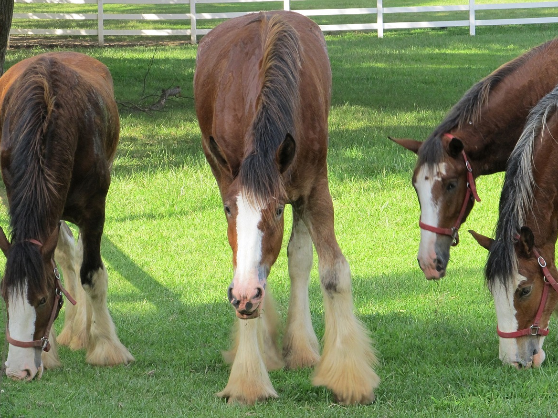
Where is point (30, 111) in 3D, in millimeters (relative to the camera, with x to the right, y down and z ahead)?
(-1600, -628, 9150)

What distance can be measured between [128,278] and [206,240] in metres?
1.86

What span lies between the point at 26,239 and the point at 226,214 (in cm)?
146

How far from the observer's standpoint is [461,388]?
8444mm

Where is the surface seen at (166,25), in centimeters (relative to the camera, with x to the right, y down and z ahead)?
(-396, -644, 4991)

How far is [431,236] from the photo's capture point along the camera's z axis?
9983 millimetres

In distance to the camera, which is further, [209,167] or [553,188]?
[209,167]

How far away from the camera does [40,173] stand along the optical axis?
8782mm

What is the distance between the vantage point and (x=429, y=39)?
39.0 meters

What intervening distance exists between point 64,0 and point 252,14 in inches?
1166

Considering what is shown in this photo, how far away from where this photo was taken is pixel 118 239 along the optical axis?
15.8m

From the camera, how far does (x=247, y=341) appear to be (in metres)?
8.51

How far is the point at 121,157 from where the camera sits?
20533 mm

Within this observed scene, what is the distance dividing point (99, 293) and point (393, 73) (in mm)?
20757

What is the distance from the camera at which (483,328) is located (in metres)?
10.5

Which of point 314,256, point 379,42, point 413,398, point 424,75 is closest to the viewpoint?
point 413,398

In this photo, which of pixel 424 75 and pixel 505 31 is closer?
pixel 424 75

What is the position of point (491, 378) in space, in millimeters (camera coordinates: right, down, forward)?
(1284, 1024, 8577)

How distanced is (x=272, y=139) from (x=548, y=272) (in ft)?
7.10

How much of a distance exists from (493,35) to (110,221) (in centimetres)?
2577

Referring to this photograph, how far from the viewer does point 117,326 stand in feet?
38.2

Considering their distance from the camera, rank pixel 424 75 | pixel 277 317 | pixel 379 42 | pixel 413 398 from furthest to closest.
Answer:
pixel 379 42 > pixel 424 75 > pixel 277 317 > pixel 413 398

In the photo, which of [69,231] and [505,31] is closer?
[69,231]
